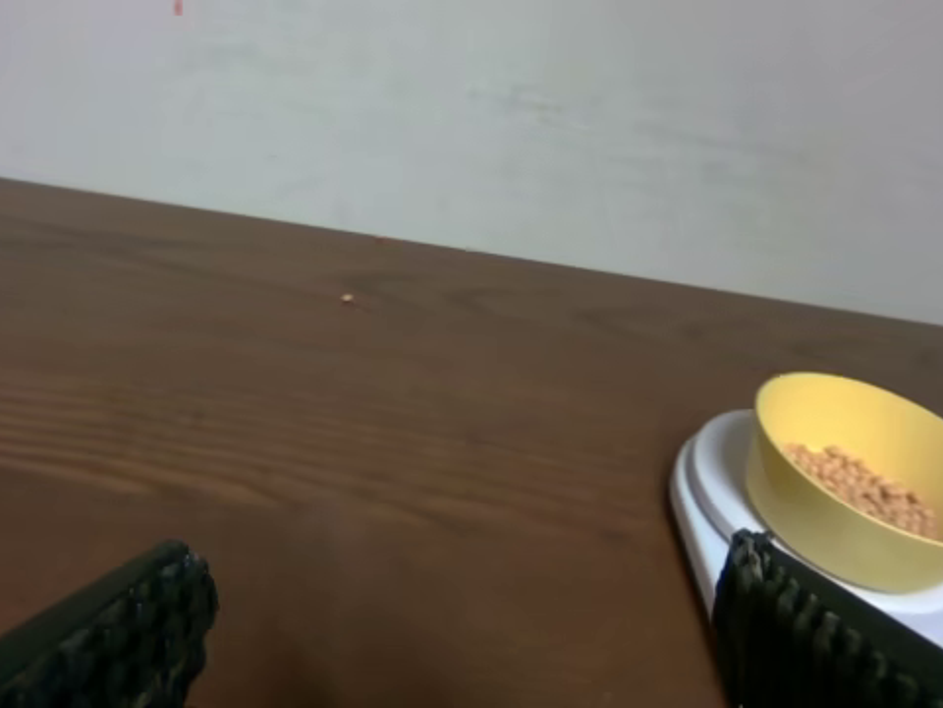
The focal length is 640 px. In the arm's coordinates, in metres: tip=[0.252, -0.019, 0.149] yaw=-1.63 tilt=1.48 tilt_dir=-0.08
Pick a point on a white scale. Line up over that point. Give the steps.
White scale: at (712, 518)
Going straight down, the gripper lands: below the picture
Error right in the picture ~ 0.149 m
Error up in the picture ~ 0.164 m
Picture right, in the arm's axes = (cos(yaw), sin(yaw)) = (cos(-1.63), sin(-1.63)) = (-0.059, -0.998)
Picture up, in the arm's axes = (-sin(yaw), cos(yaw)) = (0.998, -0.059)
Move = error right * picture right + error up * picture up = 0.149 * (-0.059, -0.998) + 0.164 * (0.998, -0.059) = (0.155, -0.158) m
Goal = tip + move = (0.252, -0.019) + (0.155, -0.158) = (0.407, -0.177) m
Length of the move = sqrt(0.155**2 + (-0.158)**2) = 0.221 m
Already lined up (within 0.02 m)? 0.221 >= 0.02, so no
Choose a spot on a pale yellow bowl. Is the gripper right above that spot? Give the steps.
Pale yellow bowl: at (883, 478)
Going straight down, the gripper lands: below the picture
Error right in the picture ~ 0.248 m
Error up in the picture ~ 0.191 m
Picture right, in the arm's axes = (cos(yaw), sin(yaw)) = (cos(-1.63), sin(-1.63)) = (-0.059, -0.998)
Picture up, in the arm's axes = (-sin(yaw), cos(yaw)) = (0.998, -0.059)
Move = error right * picture right + error up * picture up = 0.248 * (-0.059, -0.998) + 0.191 * (0.998, -0.059) = (0.176, -0.259) m
Goal = tip + move = (0.252, -0.019) + (0.176, -0.259) = (0.428, -0.278) m
Length of the move = sqrt(0.176**2 + (-0.259)**2) = 0.313 m
Lined up (within 0.02 m)? 0.313 >= 0.02, so no
